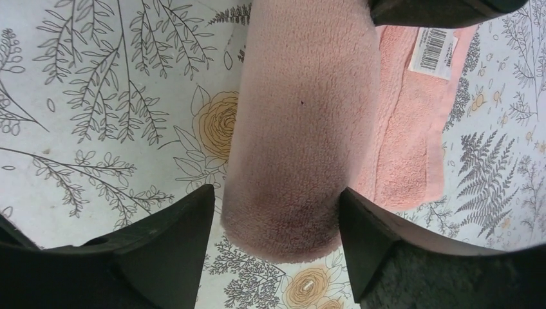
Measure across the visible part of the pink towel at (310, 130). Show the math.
Physical size ≈ 6.1 cm
Opposite edges: (236, 119), (369, 139)
Size in the image = sqrt((369 - 236)^2 + (139 - 119)^2) = 134 px
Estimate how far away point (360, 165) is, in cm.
13.3
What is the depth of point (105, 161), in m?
0.139
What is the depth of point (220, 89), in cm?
15.3
